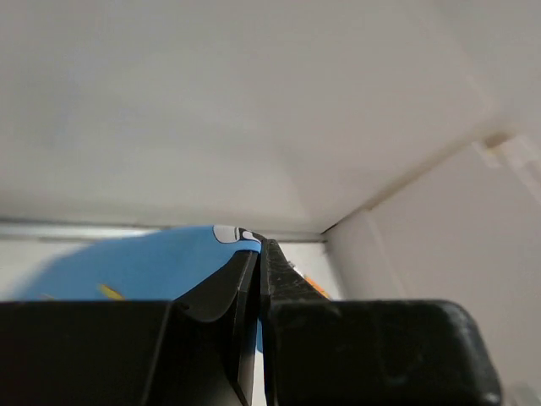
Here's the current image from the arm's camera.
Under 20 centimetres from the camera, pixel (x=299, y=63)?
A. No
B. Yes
A.

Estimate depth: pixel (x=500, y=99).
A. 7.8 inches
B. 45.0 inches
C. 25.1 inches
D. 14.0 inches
C.

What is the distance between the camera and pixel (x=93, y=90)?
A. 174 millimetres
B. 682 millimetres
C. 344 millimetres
C.

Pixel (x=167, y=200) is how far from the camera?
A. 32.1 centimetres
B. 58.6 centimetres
B.

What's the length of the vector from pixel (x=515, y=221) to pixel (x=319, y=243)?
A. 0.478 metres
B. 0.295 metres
A.

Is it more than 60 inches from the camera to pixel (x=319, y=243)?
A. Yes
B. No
B.

